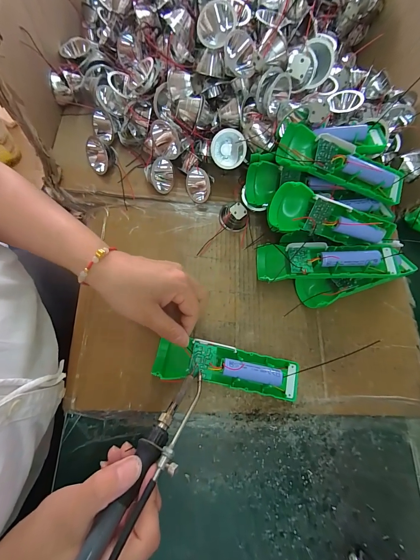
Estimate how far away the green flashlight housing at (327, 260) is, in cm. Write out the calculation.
Edges: (256, 262), (413, 263)
Actual size ~ 18.7 cm
Size in pixels = sqrt((413 - 256)**2 + (263 - 262)**2) = 157 px
Focal length ~ 250 px
Distance from the camera = focal length * actual size / size in pixels = 250 * 18.7 / 157 = 29.8 cm
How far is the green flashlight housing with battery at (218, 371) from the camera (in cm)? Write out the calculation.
Edges: (155, 355), (298, 379)
Actual size ~ 15.7 cm
Size in pixels = sqrt((298 - 155)**2 + (379 - 355)**2) = 145 px
Distance from the camera = focal length * actual size / size in pixels = 250 * 15.7 / 145 = 27.1 cm
